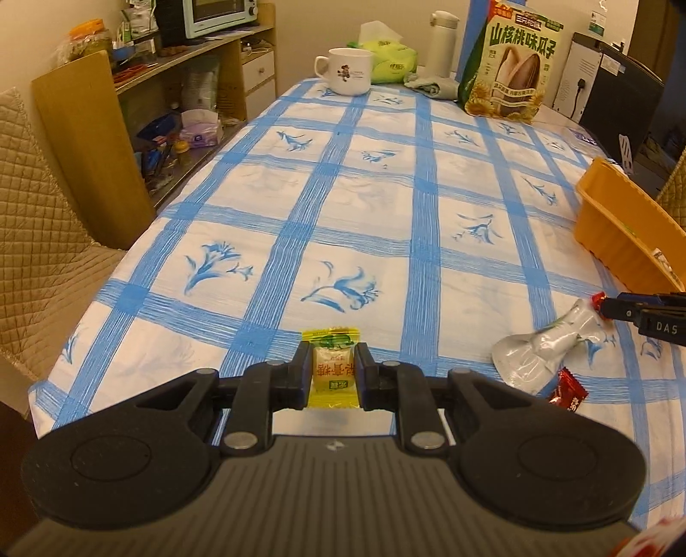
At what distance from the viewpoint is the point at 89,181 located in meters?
0.713

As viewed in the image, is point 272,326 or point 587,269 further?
point 587,269

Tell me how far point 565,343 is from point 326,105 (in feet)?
1.624

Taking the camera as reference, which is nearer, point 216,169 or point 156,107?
point 216,169

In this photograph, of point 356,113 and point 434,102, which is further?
point 434,102

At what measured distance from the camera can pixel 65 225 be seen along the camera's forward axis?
2.037ft

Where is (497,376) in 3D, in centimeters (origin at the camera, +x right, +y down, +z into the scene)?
(12.1, 7.9, 20.8)

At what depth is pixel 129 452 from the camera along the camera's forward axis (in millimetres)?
48

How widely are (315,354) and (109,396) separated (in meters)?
0.171

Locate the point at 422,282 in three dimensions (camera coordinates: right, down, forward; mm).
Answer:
(73, 10, 261)

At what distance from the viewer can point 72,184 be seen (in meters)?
0.742

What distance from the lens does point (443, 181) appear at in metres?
0.364

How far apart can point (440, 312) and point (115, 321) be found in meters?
0.268

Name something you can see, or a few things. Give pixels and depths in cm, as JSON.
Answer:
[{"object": "checked tablecloth", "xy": [343, 193], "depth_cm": 33.4}, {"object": "yellow candy", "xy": [332, 369], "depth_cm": 14.0}]

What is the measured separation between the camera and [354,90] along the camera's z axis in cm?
52.5

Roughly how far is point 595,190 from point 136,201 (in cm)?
99.7

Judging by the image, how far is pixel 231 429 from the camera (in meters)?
0.063

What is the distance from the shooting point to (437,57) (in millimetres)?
627
